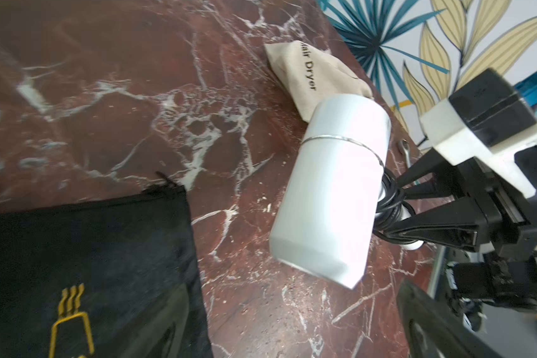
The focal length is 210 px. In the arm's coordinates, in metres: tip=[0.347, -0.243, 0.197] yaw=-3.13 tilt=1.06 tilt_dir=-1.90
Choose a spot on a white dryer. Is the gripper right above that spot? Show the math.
White dryer: pixel (333, 193)
Going straight down, the gripper lands at: (209, 290)
Error right in the image ≈ 0.027 m
Error up in the image ≈ 0.047 m
Image right, in the arm's axes = (cos(yaw), sin(yaw)) = (cos(-3.13), sin(-3.13)) = (-1.000, -0.012)
Image up, in the arm's axes = (-sin(yaw), cos(yaw)) = (0.012, -1.000)
Move = error right × image right + error up × image up = 0.027 × (-1.000, -0.012) + 0.047 × (0.012, -1.000) = (-0.026, -0.047) m
New position = tip + move = (0.347, -0.243) + (-0.026, -0.047) = (0.321, -0.290) m
Length of the move = √((-0.026)² + (-0.047)²) = 0.054 m
Lined up (within 0.02 m)? 0.054 ≥ 0.02, so no
